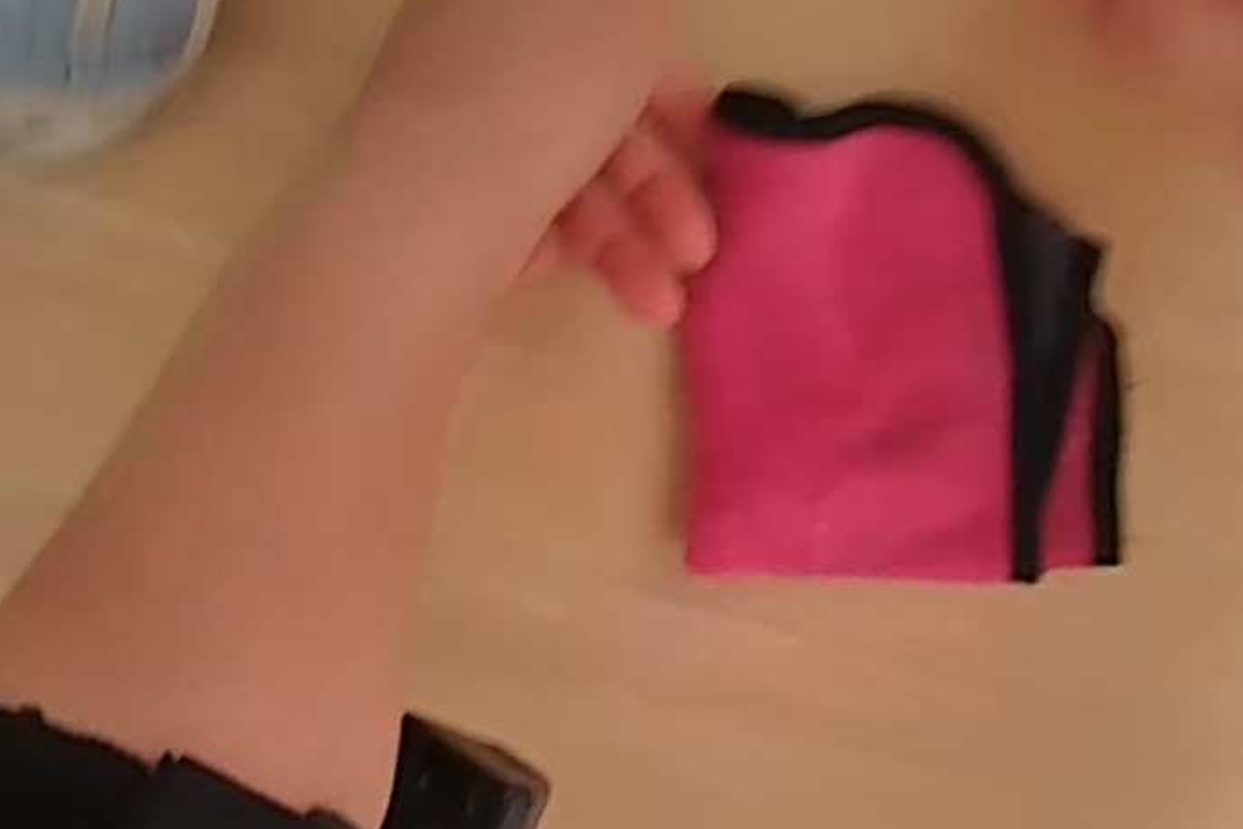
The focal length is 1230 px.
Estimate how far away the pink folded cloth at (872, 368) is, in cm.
31.2
